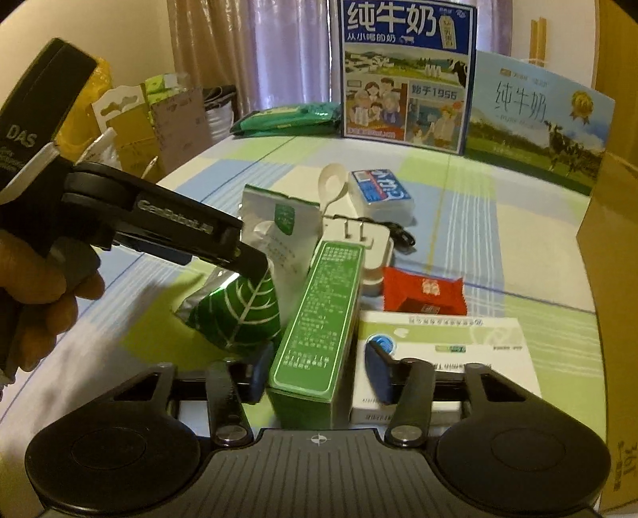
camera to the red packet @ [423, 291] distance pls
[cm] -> Approximately 21.2 cm
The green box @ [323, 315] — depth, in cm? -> Approximately 15.4 cm
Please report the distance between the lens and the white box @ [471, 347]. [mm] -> Approximately 168 mm
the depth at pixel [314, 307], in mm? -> Approximately 159 mm
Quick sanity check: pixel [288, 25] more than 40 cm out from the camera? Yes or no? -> Yes
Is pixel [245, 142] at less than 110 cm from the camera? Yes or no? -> Yes
